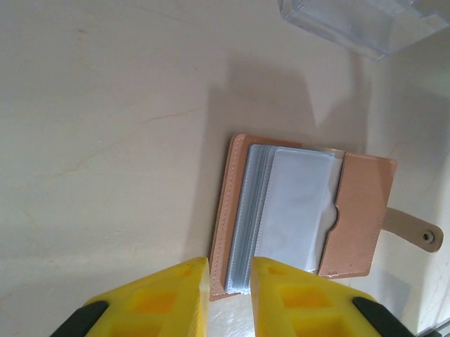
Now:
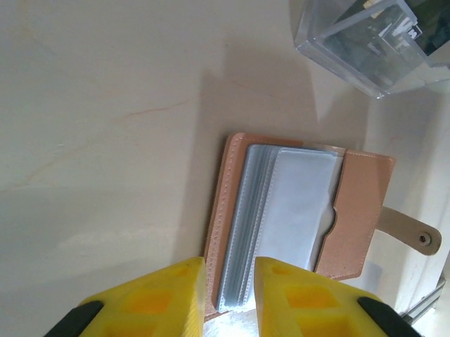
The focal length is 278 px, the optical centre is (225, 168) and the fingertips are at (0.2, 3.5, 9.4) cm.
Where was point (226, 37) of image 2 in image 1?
[229, 57]
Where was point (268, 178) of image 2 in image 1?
[268, 173]
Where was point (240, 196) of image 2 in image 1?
[244, 189]
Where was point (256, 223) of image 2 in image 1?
[258, 214]
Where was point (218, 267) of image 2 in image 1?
[225, 251]
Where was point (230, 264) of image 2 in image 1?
[236, 248]
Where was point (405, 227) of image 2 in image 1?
[409, 226]
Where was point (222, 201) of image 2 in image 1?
[228, 192]
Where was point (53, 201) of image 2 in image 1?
[94, 184]
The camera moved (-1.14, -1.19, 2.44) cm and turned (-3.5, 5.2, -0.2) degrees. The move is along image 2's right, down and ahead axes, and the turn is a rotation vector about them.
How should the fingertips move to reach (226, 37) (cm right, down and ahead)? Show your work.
Same point in image 1: (229, 57)
Lens distortion: small
Without the rotation = (229, 57) rotated by (3.5, -5.2, 0.2) degrees = (204, 36)
Parallax in x = 204 - 226 = -22 px
Pixels from centre = 204 - 225 = -21 px
Depth = (focal length * move right - pixels from centre * move ahead) / parallax = (278 * (-1.14) - (-21) * 2.44) / (-22) = (-316.92 - (-51.24)) / (-22) = -265.68 / (-22) = 12.1 cm
Right of the camera = (x - centre x) * depth / focal length = (226 - 225) * 12.1 / 278 = 0.0 cm
Down from the camera = (y - centre y) * depth / focal length = (37 - 168) * 12.1 / 278 = -5.7 cm
Offset = (right, down, depth) - fingertips = (0.0, -5.7, 12.1) - (0.2, 3.5, 9.4) = (-0.2, -9.2, 2.7) cm
Is that point where the fingertips would close? no
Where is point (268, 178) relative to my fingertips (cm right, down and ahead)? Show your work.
Same point in image 1: (268, 173)
Lens distortion: small
Without the rotation = (268, 173) rotated by (3.5, -5.2, 0.2) degrees = (242, 156)
Parallax in x = 242 - 268 = -26 px
Pixels from centre = 242 - 225 = 17 px
Depth = (focal length * move right - pixels from centre * move ahead) / parallax = (278 * (-1.14) - 17 * 2.44) / (-26) = (-316.92 - 41.48) / (-26) = -358.4 / (-26) = 13.8 cm
Right of the camera = (x - centre x) * depth / focal length = (268 - 225) * 13.8 / 278 = 2.1 cm
Down from the camera = (y - centre y) * depth / focal length = (178 - 168) * 13.8 / 278 = 0.5 cm
Offset = (right, down, depth) - fingertips = (2.1, 0.5, 13.8) - (0.2, 3.5, 9.4) = (1.9, -3.0, 4.4) cm
Is that point where the fingertips would close? no
